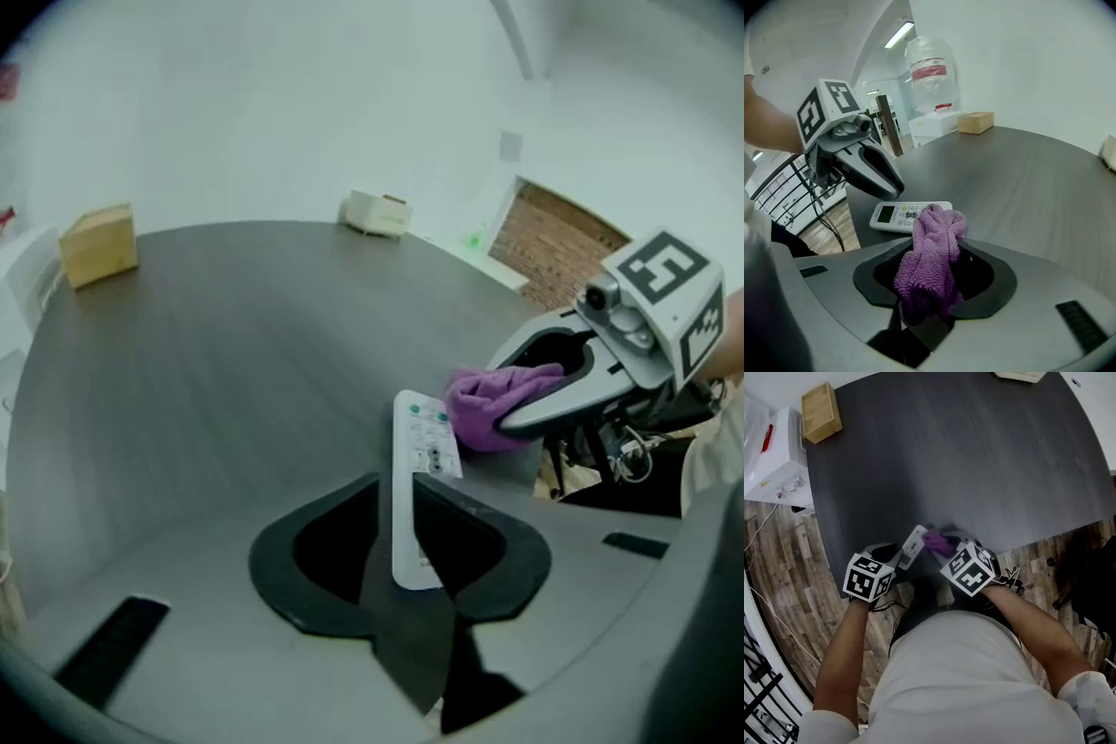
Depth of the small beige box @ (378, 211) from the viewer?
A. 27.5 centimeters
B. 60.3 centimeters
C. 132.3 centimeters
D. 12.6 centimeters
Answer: B. 60.3 centimeters
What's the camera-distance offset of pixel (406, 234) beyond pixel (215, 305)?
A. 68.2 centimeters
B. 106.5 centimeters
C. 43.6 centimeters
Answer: A. 68.2 centimeters
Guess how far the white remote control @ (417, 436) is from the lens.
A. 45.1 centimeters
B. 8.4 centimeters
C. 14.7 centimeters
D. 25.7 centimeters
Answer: C. 14.7 centimeters
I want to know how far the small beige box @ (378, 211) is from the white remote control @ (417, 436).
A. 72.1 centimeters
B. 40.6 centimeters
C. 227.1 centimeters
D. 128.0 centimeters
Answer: A. 72.1 centimeters
